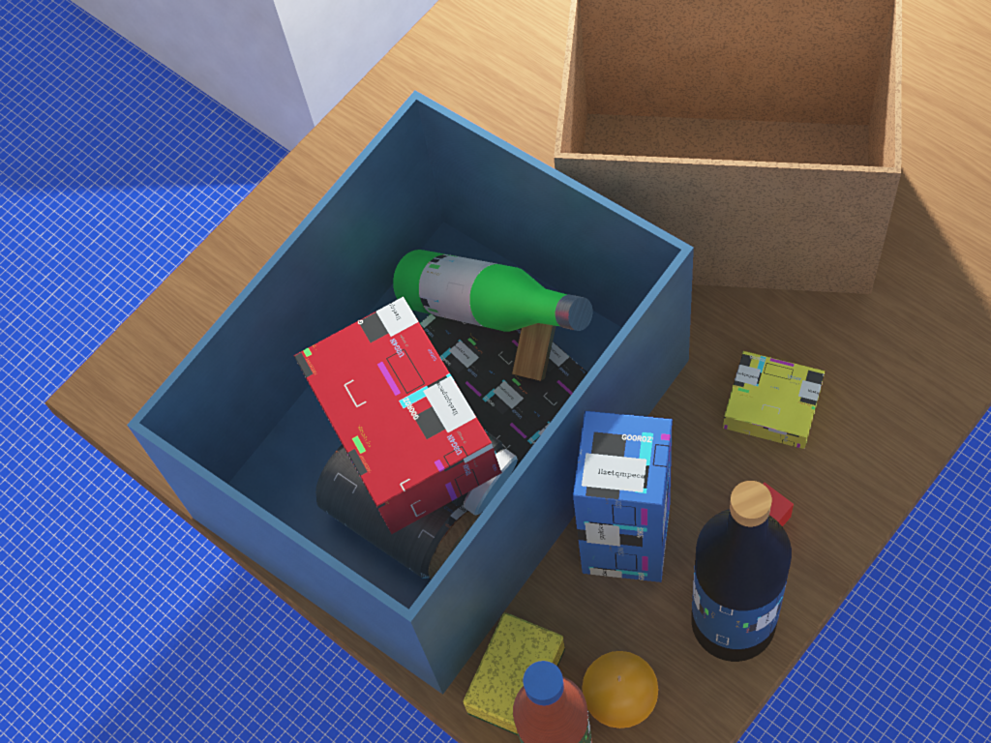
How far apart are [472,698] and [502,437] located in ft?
0.83

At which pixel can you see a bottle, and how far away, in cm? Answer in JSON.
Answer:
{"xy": [550, 707], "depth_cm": 126.9}

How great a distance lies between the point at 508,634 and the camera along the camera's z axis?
1.47 meters

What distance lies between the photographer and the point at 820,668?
2257mm

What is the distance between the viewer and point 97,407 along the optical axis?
5.394ft

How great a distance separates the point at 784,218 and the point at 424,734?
41.21 inches

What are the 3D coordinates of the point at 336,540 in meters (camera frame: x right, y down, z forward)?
(-0.149, 0.158, 1.558)

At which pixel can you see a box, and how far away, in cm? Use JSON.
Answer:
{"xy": [399, 415], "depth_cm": 138.3}

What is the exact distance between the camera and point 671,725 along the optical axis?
1460mm

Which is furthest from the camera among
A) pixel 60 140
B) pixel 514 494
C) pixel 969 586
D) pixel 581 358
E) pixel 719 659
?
pixel 60 140

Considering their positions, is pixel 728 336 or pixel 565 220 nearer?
pixel 565 220

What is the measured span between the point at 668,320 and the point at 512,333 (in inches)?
7.70

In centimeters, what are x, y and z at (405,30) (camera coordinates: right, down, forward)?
(-14.0, -52.9, 257.8)

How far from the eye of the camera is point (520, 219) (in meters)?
1.57

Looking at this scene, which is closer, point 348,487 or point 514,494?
point 514,494

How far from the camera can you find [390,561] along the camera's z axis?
1.54 m

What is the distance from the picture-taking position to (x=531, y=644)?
57.53 inches

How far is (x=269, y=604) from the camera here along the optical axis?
236.4 cm

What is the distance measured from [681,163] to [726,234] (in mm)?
126
